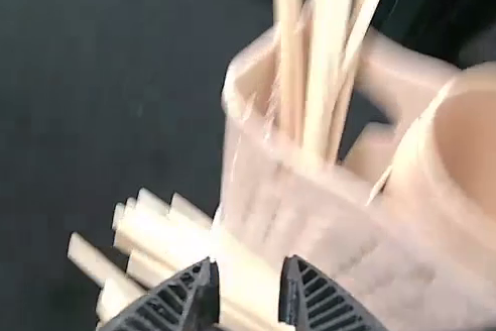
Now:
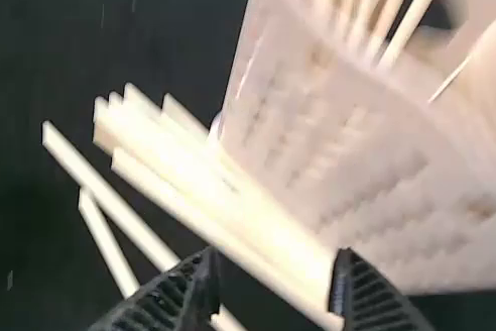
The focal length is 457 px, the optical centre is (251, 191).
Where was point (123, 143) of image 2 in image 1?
[139, 243]
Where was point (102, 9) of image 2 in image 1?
[114, 131]
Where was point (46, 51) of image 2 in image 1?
[70, 172]
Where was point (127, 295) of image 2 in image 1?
out of view
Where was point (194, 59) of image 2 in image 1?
[194, 162]
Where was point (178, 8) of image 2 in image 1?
[178, 121]
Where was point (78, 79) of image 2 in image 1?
[97, 192]
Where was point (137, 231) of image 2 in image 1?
hidden
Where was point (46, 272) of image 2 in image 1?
out of view
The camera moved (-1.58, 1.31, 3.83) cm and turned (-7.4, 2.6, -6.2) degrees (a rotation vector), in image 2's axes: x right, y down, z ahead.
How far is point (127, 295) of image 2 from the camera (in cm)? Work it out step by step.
Same point in image 1: out of view, so can't triangulate
Estimated depth ~ 23.7 cm
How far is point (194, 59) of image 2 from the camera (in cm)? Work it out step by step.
Same point in image 1: (194, 162)
Lens distortion: small
Without the rotation = (194, 162) rotated by (7.4, -2.6, 6.2) degrees = (178, 94)
Shift in y = 94 - 59 = 35 px
Pixels from centre = 94 - 191 = -97 px
Depth = (focal length * move down - pixels from centre * move ahead) / shift = (457 * 1.31 - (-97) * 3.83) / 35 = (598.67 - (-371.51)) / 35 = 970.18 / 35 = 27.7 cm
